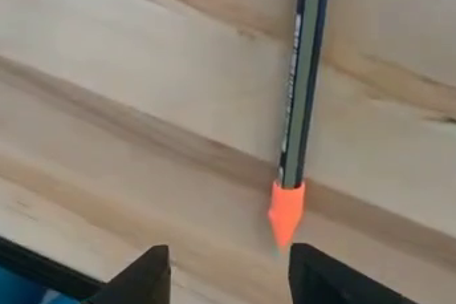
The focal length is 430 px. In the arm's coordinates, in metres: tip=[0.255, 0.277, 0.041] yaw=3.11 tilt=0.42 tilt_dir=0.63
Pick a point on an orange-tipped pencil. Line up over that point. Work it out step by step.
Orange-tipped pencil: pixel (301, 94)
Going straight down, the gripper lands at: (273, 169)
Gap right in the image ~ 0.005 m
Gap up in the image ~ 0.027 m
Image right, in the arm's axes = (cos(yaw), sin(yaw)) = (cos(3.11), sin(3.11)) = (-1.000, 0.032)
Image up, in the arm's axes = (-sin(yaw), cos(yaw)) = (-0.032, -1.000)
Move = gap right * image right + gap up * image up = 0.005 * (-1.000, 0.032) + 0.027 * (-0.032, -1.000) = (-0.006, -0.027) m
Target = tip + move = (0.255, 0.277) + (-0.006, -0.027) = (0.249, 0.250) m
Length of the move = sqrt((-0.006)**2 + (-0.027)**2) = 0.028 m
Lined up to begin with (within 0.02 m)? 0.028 >= 0.02, so no
